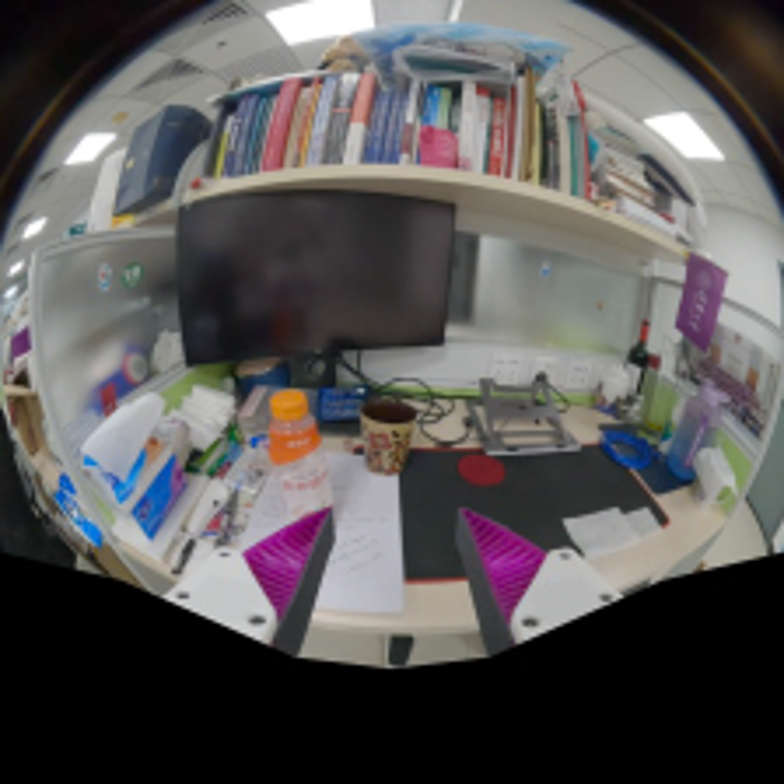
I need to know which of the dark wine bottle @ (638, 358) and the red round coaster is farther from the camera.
The dark wine bottle.
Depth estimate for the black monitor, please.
51.2 cm.
